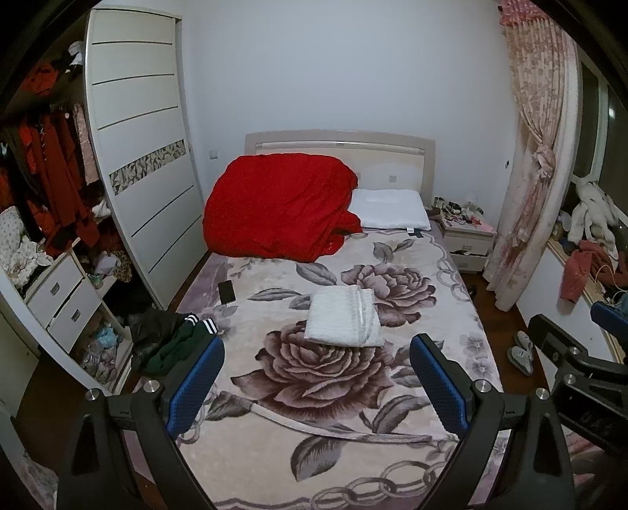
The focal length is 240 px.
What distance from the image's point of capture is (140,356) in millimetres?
668

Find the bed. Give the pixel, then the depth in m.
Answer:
(397,400), 0.684 m

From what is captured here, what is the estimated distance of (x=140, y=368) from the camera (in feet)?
2.159

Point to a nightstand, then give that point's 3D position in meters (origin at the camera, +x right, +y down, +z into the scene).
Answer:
(467, 239), at (1.168, -0.221, 1.608)

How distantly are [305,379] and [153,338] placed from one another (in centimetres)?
60.3

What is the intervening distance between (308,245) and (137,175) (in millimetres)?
1230

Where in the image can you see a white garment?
(344, 320)

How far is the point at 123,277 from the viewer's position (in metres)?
1.249

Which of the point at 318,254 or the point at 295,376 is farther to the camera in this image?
the point at 318,254

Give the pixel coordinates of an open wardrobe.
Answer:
[47, 220]

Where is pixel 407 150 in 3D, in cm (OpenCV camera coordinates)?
(66.4, -86.8, 153.9)

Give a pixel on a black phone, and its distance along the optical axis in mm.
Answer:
(227,292), 1109 mm

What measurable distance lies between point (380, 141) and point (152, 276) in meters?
1.920

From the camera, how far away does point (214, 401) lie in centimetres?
68.3

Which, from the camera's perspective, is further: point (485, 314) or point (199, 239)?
point (199, 239)

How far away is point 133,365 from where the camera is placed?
25.26 inches

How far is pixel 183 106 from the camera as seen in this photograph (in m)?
1.422

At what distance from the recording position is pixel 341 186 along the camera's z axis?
1486mm

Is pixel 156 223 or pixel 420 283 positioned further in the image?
pixel 156 223

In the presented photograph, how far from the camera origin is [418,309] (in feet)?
3.282

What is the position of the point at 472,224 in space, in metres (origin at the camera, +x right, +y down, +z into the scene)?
(1.223, -0.345, 1.600)

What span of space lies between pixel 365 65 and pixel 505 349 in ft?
7.355

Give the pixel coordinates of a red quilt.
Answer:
[281,206]
